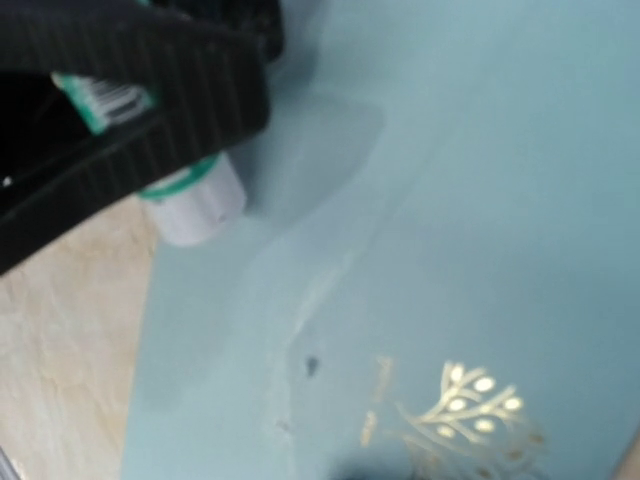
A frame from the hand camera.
### How far off is pixel (x=175, y=154) from whoever took this picture? I need it in centimetres. Format: JSON
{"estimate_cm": 7}

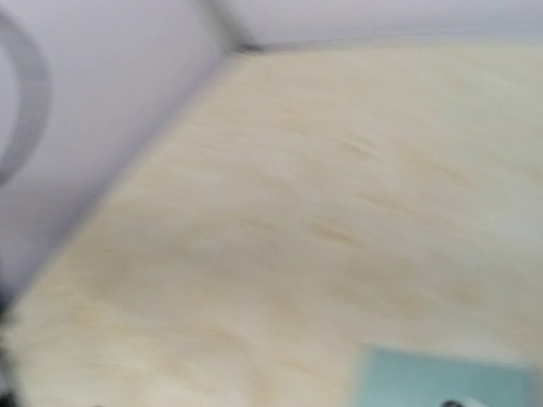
### How far off is pixel (x=99, y=263) from whoever took this picture? I need it in centimetres. Format: JSON
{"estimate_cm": 63}

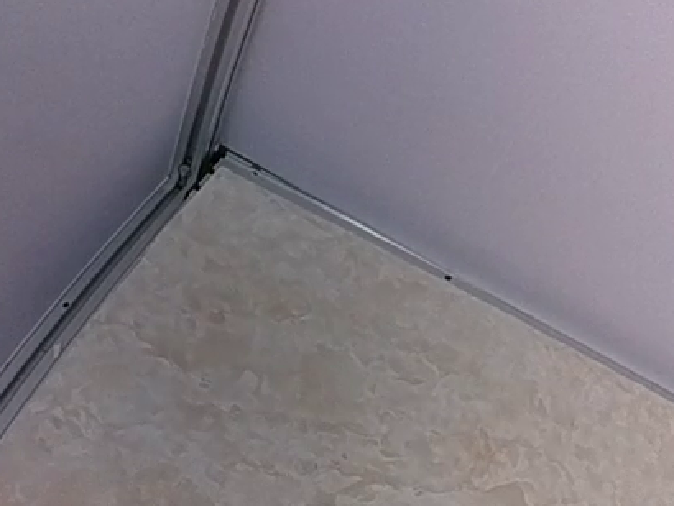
### How far off is pixel (x=418, y=406) from whoever took this picture? I need it in centimetres. Format: JSON
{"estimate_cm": 43}

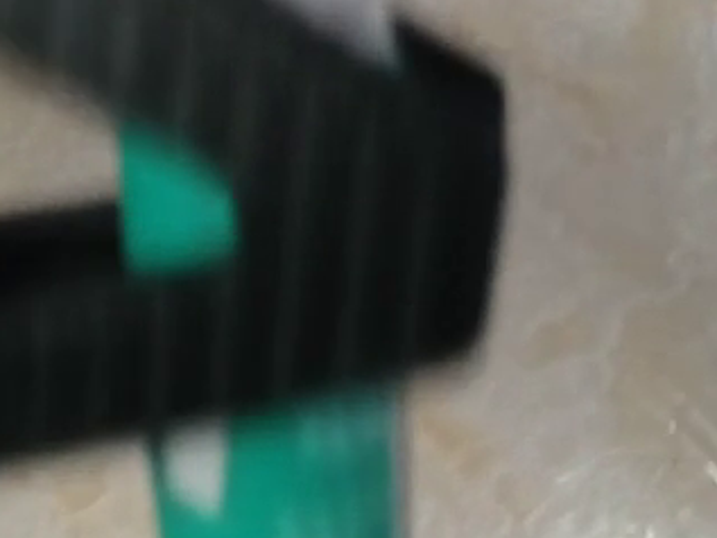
### How far off is pixel (x=344, y=455) from whoever took this picture? I need it in centimetres. Format: JSON
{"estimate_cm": 7}

